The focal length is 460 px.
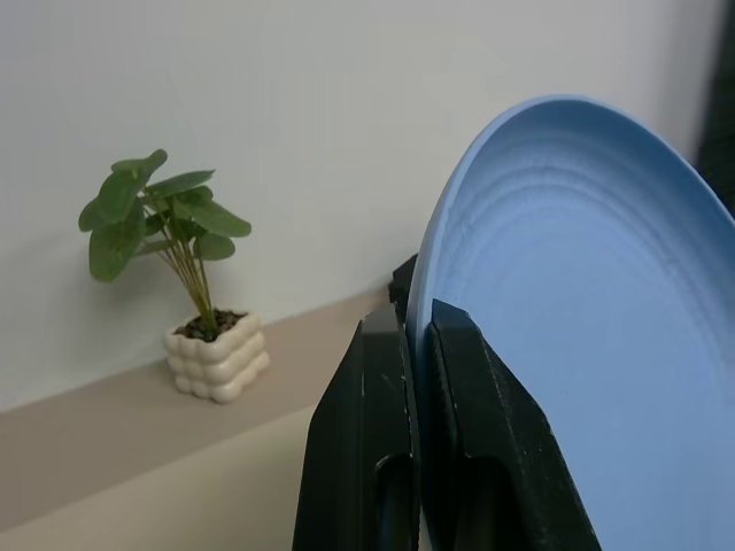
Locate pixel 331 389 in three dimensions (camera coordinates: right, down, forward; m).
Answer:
(-0.006, 0.018, 0.071)

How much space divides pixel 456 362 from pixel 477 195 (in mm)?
74

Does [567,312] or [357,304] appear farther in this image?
[357,304]

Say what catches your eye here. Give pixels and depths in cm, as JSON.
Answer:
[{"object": "small potted plant", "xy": [218, 354], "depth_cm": 51.7}]

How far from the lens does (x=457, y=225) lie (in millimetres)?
126

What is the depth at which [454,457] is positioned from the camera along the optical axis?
0.062 meters

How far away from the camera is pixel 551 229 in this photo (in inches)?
6.14

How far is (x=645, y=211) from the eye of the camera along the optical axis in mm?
183

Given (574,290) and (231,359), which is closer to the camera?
(574,290)

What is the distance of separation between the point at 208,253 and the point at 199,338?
10.1 cm

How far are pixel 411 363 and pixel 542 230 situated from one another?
9.3 cm

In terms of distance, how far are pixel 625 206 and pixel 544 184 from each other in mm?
47

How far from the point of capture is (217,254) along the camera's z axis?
53.4 centimetres

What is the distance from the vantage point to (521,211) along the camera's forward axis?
0.488ft

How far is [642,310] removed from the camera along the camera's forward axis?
173 millimetres

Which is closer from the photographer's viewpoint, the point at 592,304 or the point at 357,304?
the point at 592,304

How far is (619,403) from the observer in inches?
5.84

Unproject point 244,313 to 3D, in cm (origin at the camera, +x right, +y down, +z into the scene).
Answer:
(-15.5, 4.8, 56.8)
